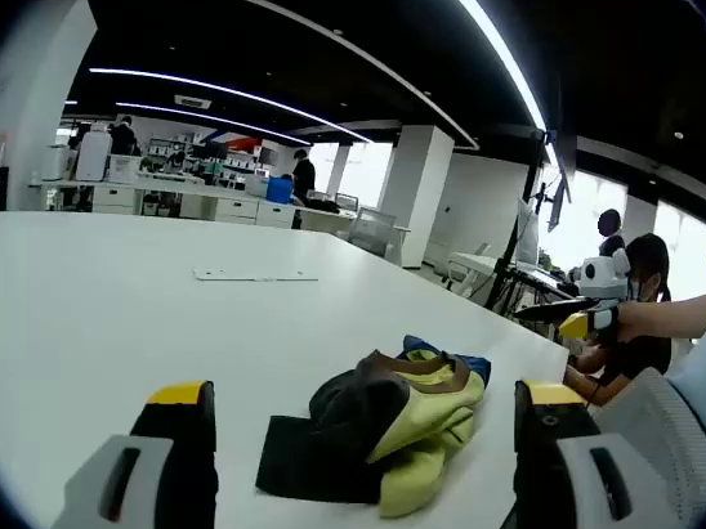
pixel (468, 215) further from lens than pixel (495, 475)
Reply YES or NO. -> YES
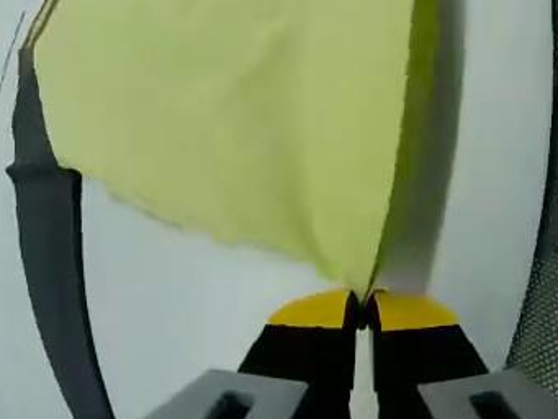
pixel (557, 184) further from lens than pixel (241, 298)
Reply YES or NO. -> NO
